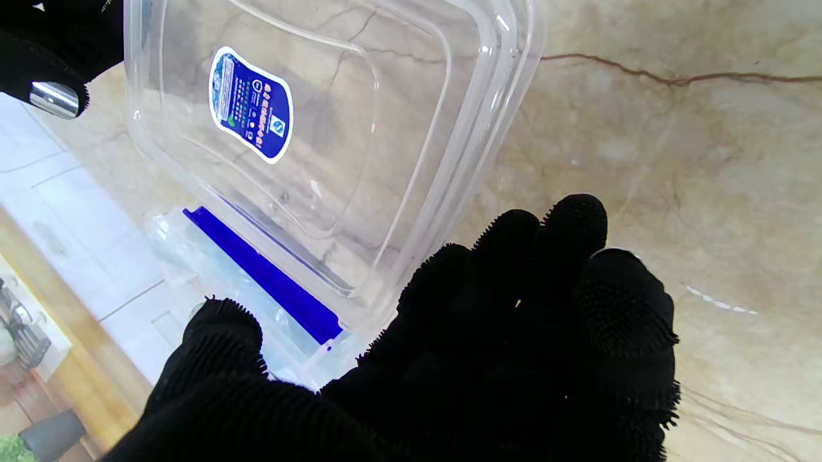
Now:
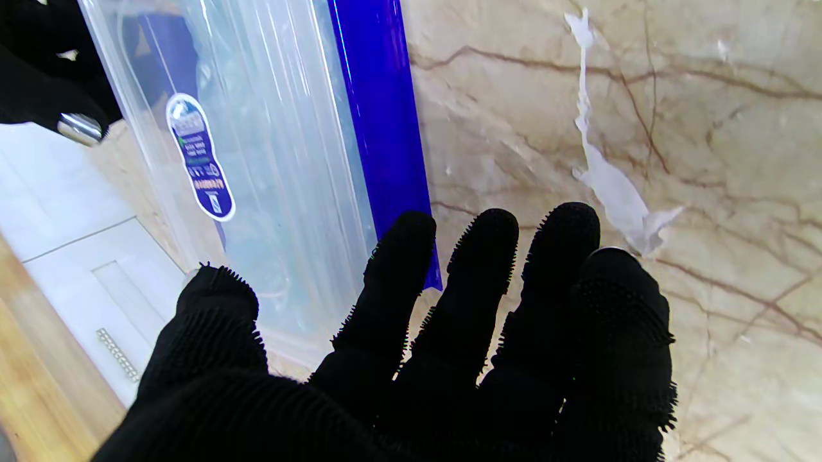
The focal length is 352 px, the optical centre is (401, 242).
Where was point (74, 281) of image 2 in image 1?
[140, 332]
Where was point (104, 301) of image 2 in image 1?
[164, 347]
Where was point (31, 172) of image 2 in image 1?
[92, 241]
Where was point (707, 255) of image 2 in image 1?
hidden
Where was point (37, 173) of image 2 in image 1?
[97, 241]
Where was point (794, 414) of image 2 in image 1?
out of view
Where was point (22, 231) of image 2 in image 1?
[94, 294]
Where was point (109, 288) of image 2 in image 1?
[167, 335]
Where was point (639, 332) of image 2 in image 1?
on the gripper
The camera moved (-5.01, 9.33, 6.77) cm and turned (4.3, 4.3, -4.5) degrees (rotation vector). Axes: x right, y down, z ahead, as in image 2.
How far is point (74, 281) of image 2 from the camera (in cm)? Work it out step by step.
Same point in image 1: (140, 332)
Lens distortion: small
With the camera's turn undone = (140, 332) rotated by (-4.3, -4.3, 4.5) degrees = (82, 344)
Disparity in y = 344 - 281 = 63 px
Pixels from centre = 344 - 242 = 102 px
Depth = (focal length × move down - pixels from centre × move ahead) / disparity = (352 × 9.33 - 102 × 6.77) / 63 = (3284.16 - 690.54) / 63 = 2593.62 / 63 = 41.2 cm
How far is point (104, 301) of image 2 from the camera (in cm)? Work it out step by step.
Same point in image 1: (164, 347)
Lens distortion: small
With the camera's turn undone = (164, 347) rotated by (-4.3, -4.3, 4.5) degrees = (107, 362)
Disparity in y = 362 - 301 = 61 px
Pixels from centre = 362 - 242 = 120 px
Depth = (focal length × move down - pixels from centre × move ahead) / disparity = (352 × 9.33 - 120 × 6.77) / 61 = (3284.16 - 812.4) / 61 = 2471.76 / 61 = 40.5 cm
